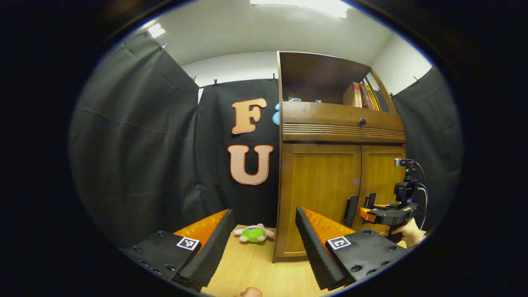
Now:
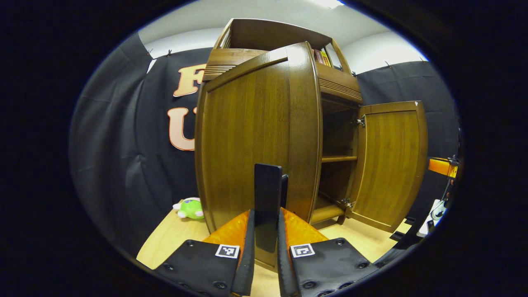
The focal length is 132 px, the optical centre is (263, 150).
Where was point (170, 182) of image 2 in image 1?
[227, 209]
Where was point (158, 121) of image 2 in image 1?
[217, 155]
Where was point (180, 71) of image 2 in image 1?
[233, 105]
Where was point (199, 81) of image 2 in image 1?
[257, 120]
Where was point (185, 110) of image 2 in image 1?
[246, 148]
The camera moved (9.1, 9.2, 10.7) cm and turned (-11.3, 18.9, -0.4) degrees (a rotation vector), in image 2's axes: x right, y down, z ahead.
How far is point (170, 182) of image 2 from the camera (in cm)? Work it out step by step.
In image 1: (227, 209)
Lens distortion: too large to triangulate
Depth ≈ 77.2 cm
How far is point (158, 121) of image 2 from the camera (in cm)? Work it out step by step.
In image 1: (217, 155)
Lens distortion: too large to triangulate
Depth ≈ 68.7 cm
